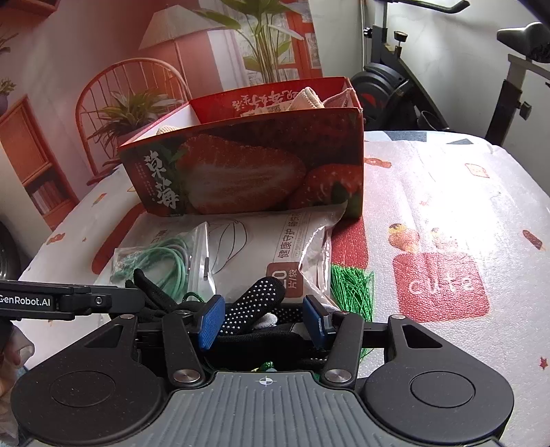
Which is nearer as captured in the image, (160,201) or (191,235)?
(191,235)

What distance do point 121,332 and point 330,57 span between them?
1.444 metres

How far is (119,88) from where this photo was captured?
0.634 meters

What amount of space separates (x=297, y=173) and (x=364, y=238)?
0.099 meters

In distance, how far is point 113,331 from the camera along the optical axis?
0.076m

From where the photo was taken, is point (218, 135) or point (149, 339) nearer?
point (149, 339)

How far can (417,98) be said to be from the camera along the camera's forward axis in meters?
0.714

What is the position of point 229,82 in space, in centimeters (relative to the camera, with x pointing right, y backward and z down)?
(-11.5, -75.4, -54.2)

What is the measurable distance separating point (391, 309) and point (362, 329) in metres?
0.135

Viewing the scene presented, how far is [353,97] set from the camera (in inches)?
9.74

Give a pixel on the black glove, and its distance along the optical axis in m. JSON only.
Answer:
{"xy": [256, 304], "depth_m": 0.141}

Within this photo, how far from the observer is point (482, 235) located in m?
0.215

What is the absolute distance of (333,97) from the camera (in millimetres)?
292

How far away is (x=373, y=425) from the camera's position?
3.9cm

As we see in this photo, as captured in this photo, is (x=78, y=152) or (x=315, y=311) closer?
(x=315, y=311)

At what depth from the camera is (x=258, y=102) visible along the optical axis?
421 mm

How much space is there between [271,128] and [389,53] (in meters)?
0.919

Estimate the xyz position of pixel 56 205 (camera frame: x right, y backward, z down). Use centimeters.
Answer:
(-80.9, -75.5, -13.5)
